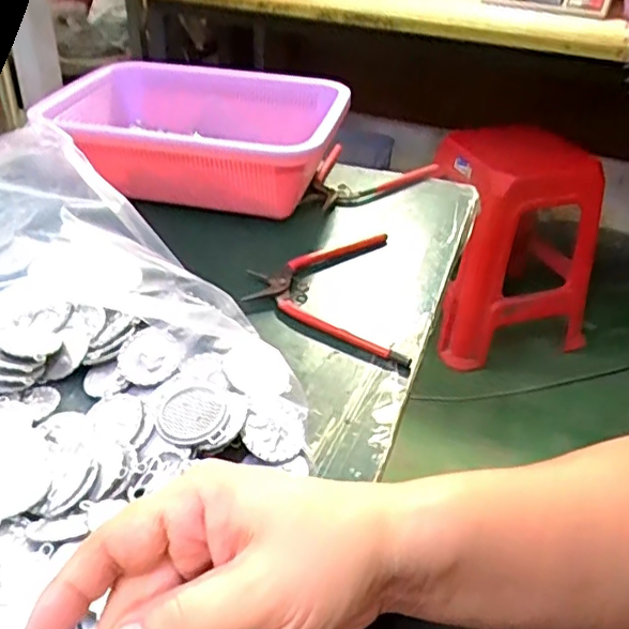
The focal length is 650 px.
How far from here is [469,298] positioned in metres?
1.450

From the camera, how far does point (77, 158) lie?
0.497 metres

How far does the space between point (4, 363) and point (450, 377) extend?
1261mm

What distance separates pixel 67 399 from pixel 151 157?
23.1cm

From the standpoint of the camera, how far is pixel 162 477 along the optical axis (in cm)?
33.4

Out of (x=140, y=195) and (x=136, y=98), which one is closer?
(x=140, y=195)

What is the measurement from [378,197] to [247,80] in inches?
7.16

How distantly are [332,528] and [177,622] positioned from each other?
0.191 ft

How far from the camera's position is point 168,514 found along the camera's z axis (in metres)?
0.223

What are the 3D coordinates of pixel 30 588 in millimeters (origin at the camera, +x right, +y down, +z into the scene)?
(-123, 119, 282)

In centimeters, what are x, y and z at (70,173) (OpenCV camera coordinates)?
(-19.5, -11.2, 51.9)

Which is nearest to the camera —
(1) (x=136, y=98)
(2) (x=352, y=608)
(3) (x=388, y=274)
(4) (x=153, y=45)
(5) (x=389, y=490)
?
(2) (x=352, y=608)

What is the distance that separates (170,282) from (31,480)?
0.150 metres

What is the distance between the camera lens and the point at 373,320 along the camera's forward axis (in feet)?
2.661

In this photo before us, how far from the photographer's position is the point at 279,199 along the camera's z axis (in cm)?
56.4

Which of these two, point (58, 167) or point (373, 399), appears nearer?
point (373, 399)

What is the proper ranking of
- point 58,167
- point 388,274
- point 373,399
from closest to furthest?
point 373,399, point 58,167, point 388,274

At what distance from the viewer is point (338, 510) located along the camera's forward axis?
234 mm

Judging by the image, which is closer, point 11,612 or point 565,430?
point 11,612

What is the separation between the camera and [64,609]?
0.710 ft

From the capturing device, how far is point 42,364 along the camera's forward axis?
39.4cm

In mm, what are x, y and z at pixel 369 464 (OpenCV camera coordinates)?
(31, 85, 366)

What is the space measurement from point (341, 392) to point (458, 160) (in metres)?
1.055
